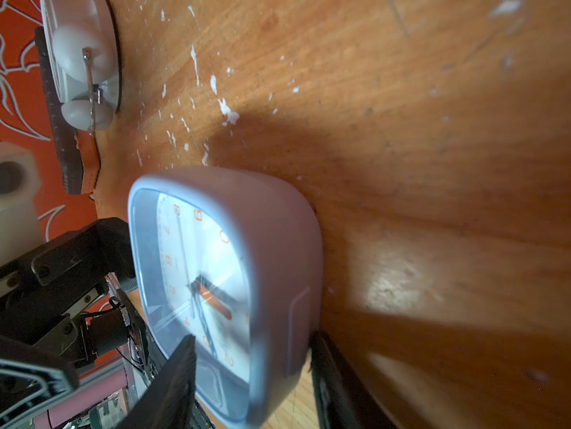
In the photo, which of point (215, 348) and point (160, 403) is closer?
point (160, 403)

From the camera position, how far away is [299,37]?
3.39 inches

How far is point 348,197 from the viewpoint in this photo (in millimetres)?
85

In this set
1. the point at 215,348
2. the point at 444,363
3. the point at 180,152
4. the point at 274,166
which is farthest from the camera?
the point at 180,152

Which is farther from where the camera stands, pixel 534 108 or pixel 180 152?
pixel 180 152

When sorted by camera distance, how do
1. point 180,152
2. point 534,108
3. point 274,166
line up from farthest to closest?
1. point 180,152
2. point 274,166
3. point 534,108

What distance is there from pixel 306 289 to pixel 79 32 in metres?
0.285

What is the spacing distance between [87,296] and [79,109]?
7.26 inches

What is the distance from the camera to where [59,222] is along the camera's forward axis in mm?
564

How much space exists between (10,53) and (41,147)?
205 mm

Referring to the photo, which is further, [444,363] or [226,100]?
[226,100]

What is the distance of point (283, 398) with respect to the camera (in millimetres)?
90

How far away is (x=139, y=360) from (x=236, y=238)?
0.473 meters

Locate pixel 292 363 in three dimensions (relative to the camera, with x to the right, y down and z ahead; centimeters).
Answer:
(0.2, 5.0, 9.0)

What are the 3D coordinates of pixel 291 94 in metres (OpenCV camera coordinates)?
(0.002, -0.043, 0.093)

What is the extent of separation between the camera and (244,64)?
0.354 feet

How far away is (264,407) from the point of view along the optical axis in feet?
0.273

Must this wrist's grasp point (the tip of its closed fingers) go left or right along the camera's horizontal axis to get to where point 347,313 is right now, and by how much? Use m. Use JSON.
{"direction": "right", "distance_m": 0.034}

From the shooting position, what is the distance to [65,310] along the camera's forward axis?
0.167 m

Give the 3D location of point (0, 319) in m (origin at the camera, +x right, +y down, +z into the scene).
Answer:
(-0.173, 0.060, 0.127)

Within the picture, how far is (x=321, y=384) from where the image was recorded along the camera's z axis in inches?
3.56

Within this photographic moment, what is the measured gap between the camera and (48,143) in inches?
21.22

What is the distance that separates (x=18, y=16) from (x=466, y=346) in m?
0.929

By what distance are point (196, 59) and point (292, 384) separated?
0.160 metres

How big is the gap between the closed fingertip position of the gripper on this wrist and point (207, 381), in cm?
4.6

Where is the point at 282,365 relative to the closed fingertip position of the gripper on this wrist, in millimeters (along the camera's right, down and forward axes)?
(10, 0, -11)

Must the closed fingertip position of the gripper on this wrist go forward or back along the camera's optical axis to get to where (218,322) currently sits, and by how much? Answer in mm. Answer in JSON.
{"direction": "forward", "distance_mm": 26}
